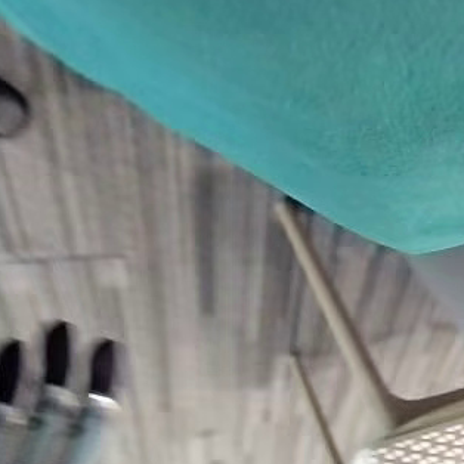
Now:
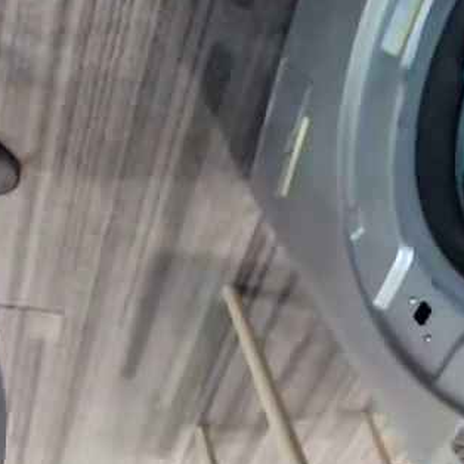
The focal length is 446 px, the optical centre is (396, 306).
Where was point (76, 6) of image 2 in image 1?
out of view
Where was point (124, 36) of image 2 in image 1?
out of view
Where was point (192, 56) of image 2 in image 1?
out of view
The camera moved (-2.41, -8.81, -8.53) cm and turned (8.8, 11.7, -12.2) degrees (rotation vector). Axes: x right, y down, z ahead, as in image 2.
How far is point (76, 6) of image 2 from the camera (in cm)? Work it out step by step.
Same point in image 1: out of view, so can't triangulate
Estimated depth ~ 49.7 cm
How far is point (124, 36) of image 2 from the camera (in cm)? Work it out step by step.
Same point in image 1: out of view, so can't triangulate
Estimated depth ~ 52.9 cm
